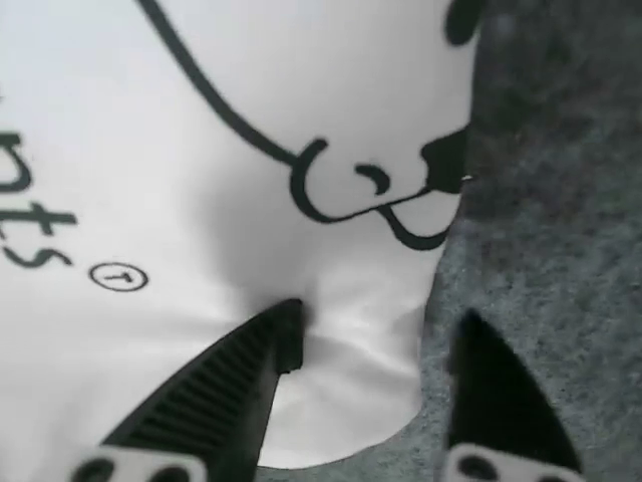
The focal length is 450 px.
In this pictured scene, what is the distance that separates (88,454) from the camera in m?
0.07

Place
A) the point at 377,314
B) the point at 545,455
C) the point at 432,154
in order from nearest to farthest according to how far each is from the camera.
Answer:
1. the point at 545,455
2. the point at 432,154
3. the point at 377,314

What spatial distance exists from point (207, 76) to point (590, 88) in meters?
0.08

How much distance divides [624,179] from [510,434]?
0.07 metres

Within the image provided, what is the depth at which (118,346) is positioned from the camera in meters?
0.13

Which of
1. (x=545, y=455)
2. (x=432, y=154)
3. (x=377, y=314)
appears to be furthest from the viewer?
(x=377, y=314)

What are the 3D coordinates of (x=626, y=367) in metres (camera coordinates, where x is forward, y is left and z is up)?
(0.154, -0.101, -0.043)

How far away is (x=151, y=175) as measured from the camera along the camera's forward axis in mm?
99

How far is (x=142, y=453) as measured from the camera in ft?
0.24

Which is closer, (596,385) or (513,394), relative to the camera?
(513,394)

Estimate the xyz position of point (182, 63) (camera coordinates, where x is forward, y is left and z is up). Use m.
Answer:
(0.086, 0.028, 0.034)

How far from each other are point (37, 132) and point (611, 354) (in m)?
0.17

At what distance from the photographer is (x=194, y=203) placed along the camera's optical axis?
10.3cm

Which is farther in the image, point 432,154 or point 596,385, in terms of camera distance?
point 596,385

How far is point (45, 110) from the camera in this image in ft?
0.29

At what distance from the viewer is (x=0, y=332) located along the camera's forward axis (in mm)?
123

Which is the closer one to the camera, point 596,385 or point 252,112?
point 252,112

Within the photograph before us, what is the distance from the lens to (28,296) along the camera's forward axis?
0.385ft

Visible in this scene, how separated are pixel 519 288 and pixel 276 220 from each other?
0.07 m

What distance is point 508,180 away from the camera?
10.7 cm

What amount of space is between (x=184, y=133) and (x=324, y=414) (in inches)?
4.28

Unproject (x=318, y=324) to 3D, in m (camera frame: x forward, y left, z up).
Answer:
(0.127, 0.004, -0.023)
